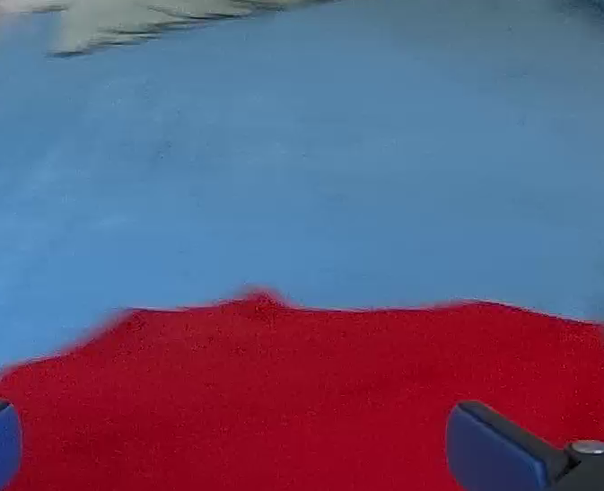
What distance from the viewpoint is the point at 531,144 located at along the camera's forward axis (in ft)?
1.685

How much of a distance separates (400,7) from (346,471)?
2.687 ft

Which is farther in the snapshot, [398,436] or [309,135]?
[309,135]

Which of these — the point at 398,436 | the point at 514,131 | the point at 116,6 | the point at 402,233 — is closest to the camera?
the point at 398,436

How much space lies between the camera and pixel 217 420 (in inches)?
13.03

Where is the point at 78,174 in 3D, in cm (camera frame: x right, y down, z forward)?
(-22.8, -7.3, 66.5)

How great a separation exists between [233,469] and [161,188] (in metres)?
0.344

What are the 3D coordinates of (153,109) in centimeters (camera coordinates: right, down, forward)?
(-17.5, -16.3, 78.5)

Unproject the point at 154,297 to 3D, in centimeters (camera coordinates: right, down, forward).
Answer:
(-9.9, 3.5, 44.8)

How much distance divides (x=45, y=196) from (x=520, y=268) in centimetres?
46.3

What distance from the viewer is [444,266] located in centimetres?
40.9

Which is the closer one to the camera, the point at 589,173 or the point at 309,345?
the point at 309,345

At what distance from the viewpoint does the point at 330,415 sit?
0.320m

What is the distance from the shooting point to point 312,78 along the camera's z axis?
761 mm

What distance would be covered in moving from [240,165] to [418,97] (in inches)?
7.51

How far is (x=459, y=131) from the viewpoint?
56.3 cm

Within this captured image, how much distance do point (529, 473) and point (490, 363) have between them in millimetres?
241

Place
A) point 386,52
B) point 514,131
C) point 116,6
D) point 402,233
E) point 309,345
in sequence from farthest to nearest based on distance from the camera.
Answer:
point 116,6 > point 386,52 > point 514,131 > point 402,233 > point 309,345

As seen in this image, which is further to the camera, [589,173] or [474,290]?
[589,173]

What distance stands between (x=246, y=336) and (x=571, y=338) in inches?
7.21

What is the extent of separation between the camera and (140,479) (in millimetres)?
303

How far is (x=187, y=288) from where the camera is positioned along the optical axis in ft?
1.470

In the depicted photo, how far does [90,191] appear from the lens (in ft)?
2.040
